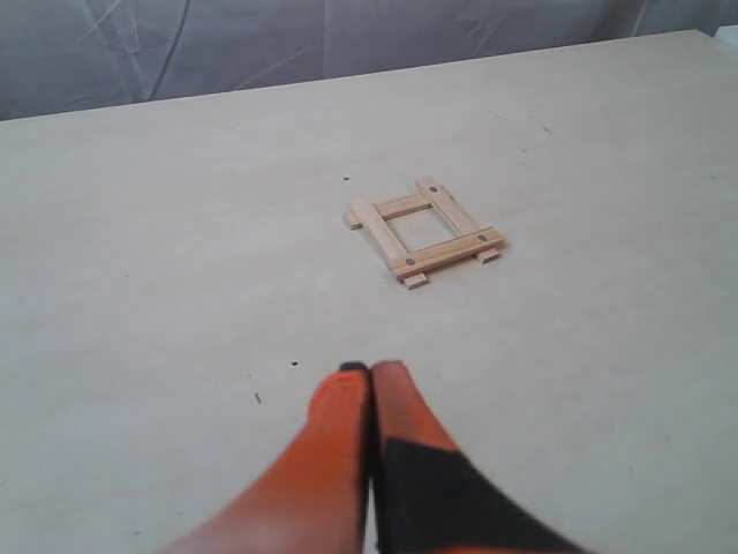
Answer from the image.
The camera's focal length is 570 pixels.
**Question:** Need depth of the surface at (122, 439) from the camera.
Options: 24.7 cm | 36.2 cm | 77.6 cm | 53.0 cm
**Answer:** 36.2 cm

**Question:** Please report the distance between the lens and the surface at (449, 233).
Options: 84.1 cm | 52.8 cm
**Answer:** 52.8 cm

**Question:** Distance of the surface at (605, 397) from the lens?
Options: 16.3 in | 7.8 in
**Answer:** 16.3 in

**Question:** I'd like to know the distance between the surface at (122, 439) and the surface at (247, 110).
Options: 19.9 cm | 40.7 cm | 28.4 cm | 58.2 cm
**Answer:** 40.7 cm

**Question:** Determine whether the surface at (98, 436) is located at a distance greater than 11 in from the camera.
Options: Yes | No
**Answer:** Yes

